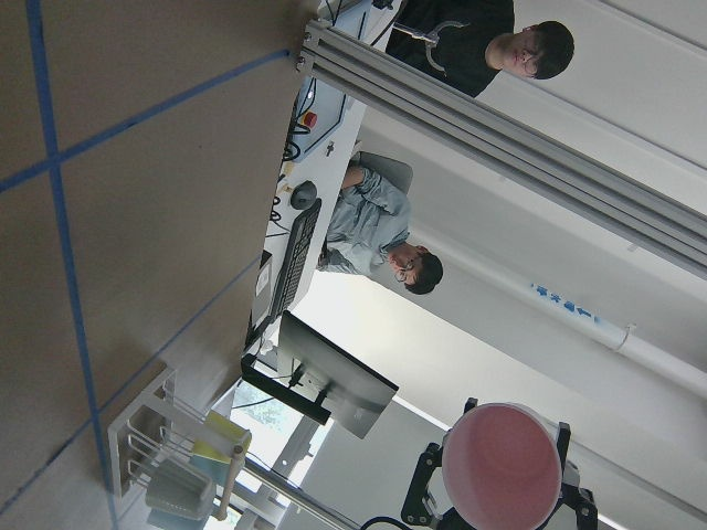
The camera is separated from point (389, 388) by 114.0 centimeters.
The image puts point (298, 248) at a depth of 149.9 centimeters.
The estimated depth of point (653, 139) from the camera is 229.7 centimeters.
Checking point (214, 173) against point (31, 74), the one with less depth is point (31, 74).
Along the camera's viewing axis, point (431, 60) is 190.1 centimeters out.
Going straight from point (298, 248) to point (389, 388) covers 53.8 centimeters.
